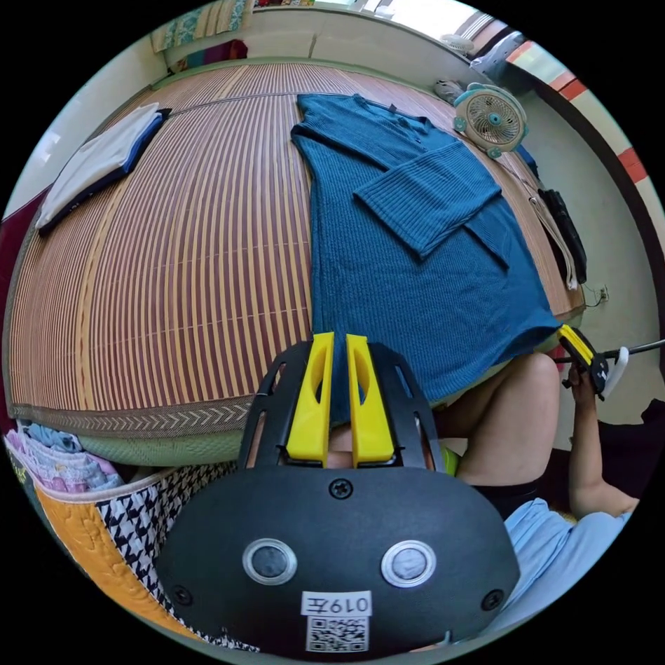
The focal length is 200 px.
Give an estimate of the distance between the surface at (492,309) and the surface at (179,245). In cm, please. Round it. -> About 51 centimeters, straight-line.
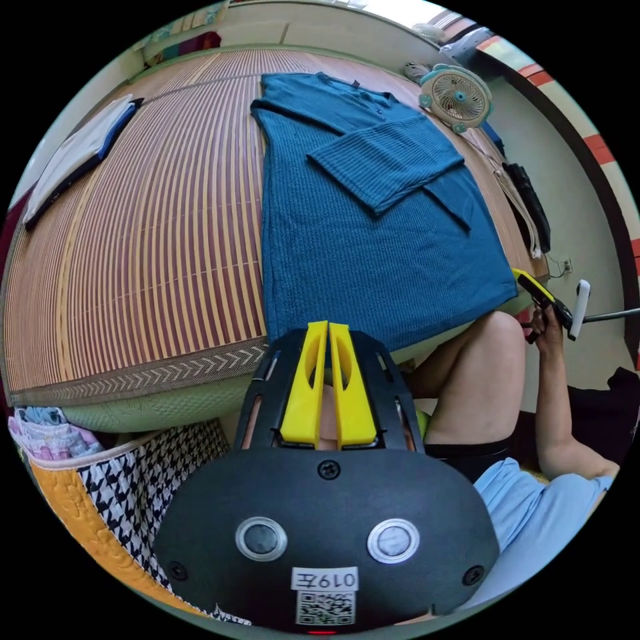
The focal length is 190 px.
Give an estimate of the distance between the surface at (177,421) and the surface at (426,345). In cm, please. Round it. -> About 43 centimeters, straight-line.
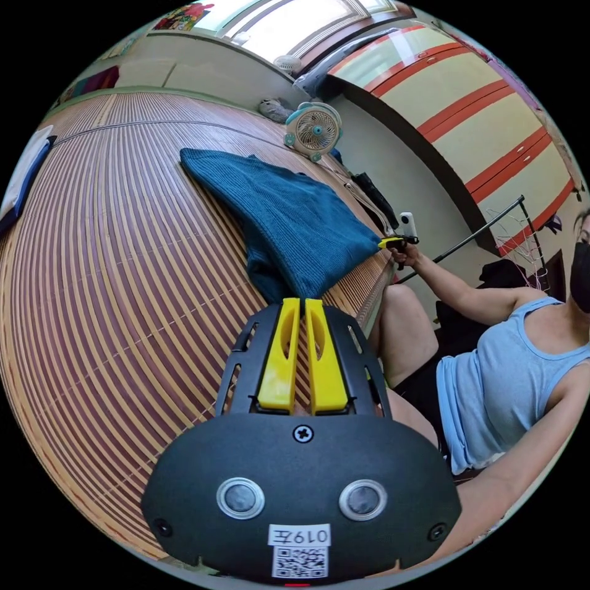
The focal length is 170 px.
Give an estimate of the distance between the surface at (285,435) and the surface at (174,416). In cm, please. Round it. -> About 12 centimeters, straight-line.
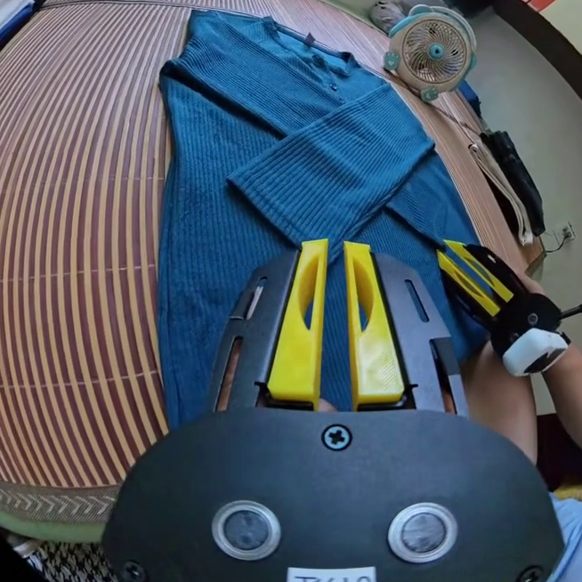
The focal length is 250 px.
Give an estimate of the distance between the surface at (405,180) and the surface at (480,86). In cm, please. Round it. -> About 164 centimeters, straight-line.
